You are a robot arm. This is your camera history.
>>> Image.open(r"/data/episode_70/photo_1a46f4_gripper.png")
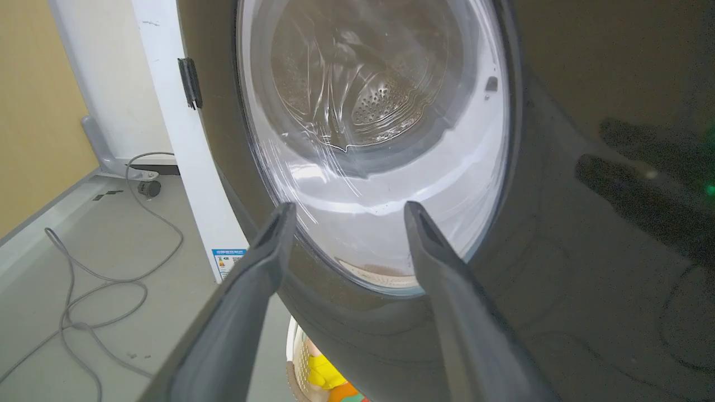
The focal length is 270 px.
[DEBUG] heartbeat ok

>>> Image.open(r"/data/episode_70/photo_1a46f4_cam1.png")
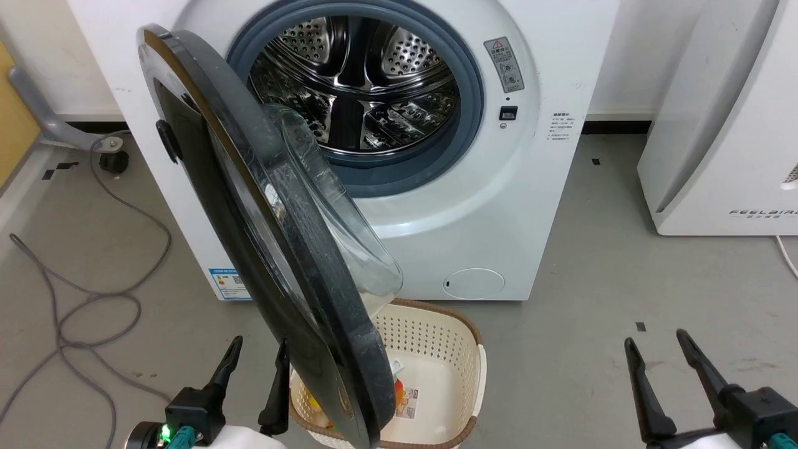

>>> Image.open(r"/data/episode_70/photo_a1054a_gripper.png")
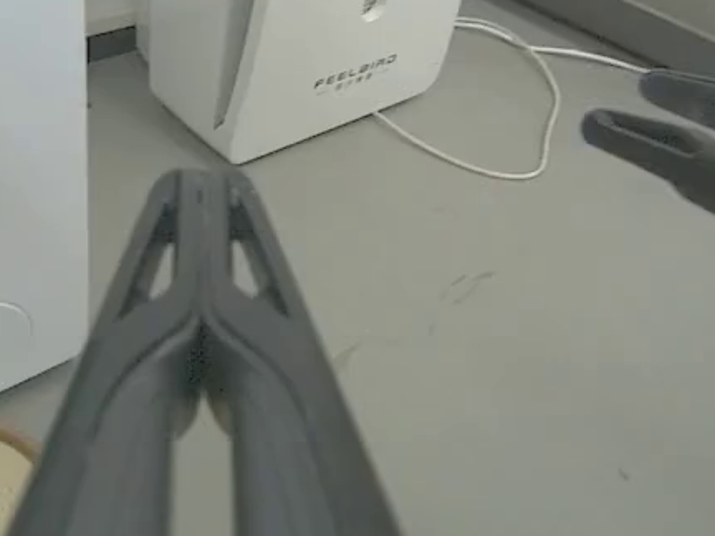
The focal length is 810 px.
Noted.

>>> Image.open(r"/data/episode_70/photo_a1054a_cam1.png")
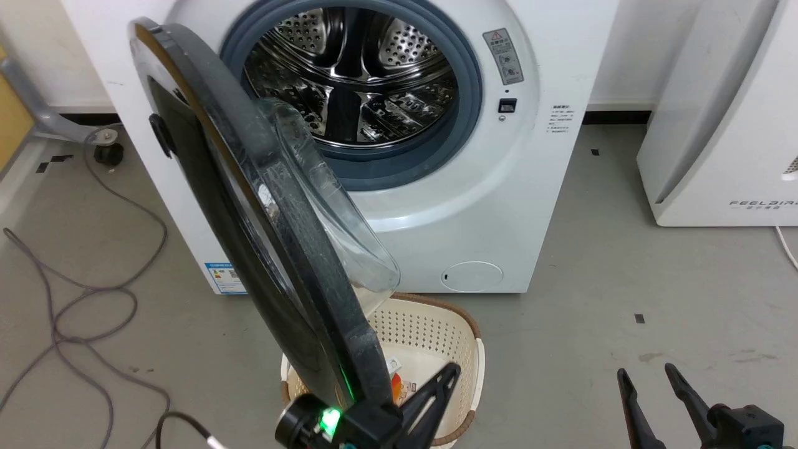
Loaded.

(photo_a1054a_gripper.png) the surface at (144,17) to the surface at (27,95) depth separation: 606 mm
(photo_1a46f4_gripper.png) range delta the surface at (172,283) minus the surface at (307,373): 221 mm
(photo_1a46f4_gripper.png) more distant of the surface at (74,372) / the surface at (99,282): the surface at (99,282)
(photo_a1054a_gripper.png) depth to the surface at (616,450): 798 mm
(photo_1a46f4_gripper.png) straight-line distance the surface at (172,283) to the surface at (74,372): 224 mm
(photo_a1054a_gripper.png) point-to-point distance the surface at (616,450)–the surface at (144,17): 808 mm
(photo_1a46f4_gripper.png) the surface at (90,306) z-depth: 581 mm
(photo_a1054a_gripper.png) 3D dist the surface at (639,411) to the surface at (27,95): 633 mm
